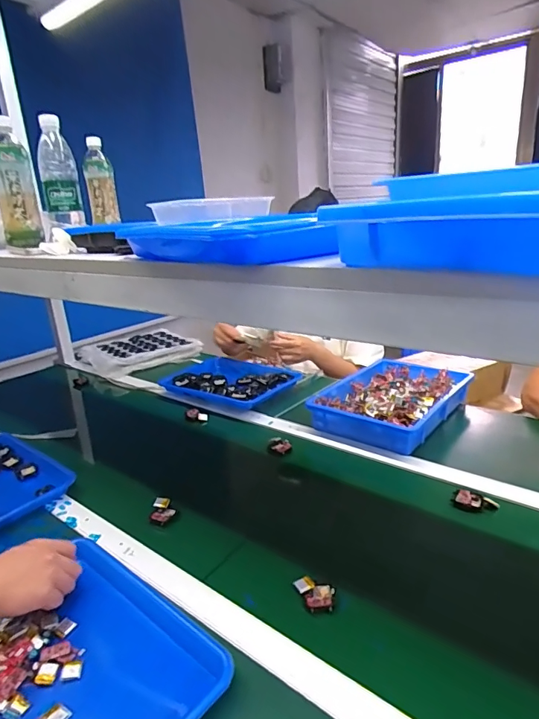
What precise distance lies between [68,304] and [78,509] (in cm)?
88.8

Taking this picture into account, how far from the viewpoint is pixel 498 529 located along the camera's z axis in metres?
0.67

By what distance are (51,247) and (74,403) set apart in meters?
1.01

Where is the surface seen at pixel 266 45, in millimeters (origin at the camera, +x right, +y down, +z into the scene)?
(-14, -1675, 2418)

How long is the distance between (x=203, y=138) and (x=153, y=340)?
4.220 ft

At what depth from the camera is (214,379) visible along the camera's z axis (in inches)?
46.62

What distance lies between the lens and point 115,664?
493 millimetres

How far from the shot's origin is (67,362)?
1.46m

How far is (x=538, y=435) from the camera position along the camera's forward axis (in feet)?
2.95

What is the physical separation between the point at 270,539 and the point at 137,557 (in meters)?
0.57

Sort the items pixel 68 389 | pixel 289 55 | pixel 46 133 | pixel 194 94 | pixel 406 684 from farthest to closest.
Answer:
pixel 289 55 > pixel 194 94 > pixel 68 389 > pixel 46 133 > pixel 406 684

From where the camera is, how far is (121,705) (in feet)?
1.47

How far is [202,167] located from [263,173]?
485 mm

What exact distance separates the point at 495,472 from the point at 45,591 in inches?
31.86

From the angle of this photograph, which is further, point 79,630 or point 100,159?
point 100,159

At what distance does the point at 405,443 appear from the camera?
2.698ft

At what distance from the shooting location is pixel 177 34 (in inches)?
79.96

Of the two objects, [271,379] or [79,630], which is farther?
[271,379]

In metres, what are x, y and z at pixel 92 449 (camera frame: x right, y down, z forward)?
(-0.602, 0.308, 1.543)

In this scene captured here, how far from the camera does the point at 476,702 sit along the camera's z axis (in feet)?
2.14

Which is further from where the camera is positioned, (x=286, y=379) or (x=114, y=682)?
(x=286, y=379)

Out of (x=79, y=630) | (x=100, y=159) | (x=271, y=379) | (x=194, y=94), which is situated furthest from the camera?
(x=194, y=94)

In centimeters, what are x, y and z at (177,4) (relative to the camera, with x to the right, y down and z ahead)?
(-41.2, -159.4, 203.1)
